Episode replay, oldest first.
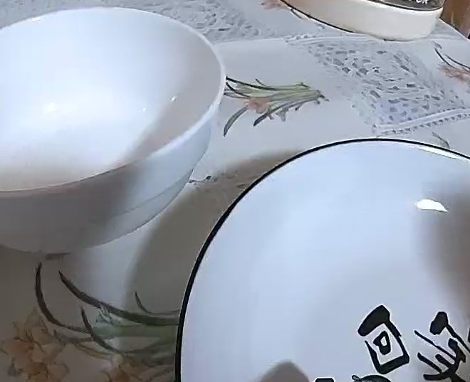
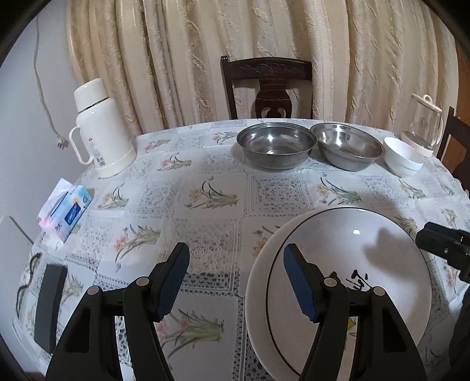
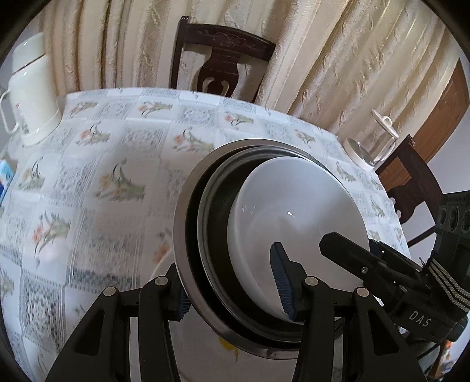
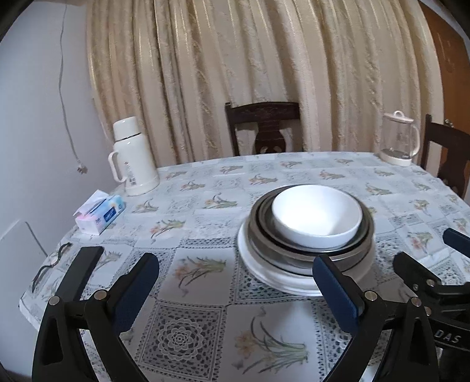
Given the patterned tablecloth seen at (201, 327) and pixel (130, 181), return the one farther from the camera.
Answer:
pixel (130, 181)
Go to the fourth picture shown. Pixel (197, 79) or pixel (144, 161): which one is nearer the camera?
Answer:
pixel (144, 161)
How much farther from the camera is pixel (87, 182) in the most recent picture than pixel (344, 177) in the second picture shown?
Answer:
24.0 in
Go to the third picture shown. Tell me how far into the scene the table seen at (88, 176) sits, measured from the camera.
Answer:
8.2 in
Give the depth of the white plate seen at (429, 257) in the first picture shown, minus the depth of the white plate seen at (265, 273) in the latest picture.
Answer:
-1.4 in
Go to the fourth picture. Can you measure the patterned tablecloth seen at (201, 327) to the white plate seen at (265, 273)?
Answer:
4.0 in
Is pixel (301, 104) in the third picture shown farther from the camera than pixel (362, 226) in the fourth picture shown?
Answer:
yes
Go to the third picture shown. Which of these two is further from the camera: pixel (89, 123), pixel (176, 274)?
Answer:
pixel (89, 123)
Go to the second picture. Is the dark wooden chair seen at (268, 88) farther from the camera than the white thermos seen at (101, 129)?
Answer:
yes
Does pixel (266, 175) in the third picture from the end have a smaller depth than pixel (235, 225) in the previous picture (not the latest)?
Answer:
no
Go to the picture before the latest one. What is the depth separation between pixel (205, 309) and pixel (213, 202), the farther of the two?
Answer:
1.2 in
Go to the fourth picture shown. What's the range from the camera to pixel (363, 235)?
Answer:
6.8 in
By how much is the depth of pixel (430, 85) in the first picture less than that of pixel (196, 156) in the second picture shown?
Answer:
4.2 in
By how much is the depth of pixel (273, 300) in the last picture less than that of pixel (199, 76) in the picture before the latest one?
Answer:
15.4 in
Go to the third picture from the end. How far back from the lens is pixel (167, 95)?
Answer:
25.6 in
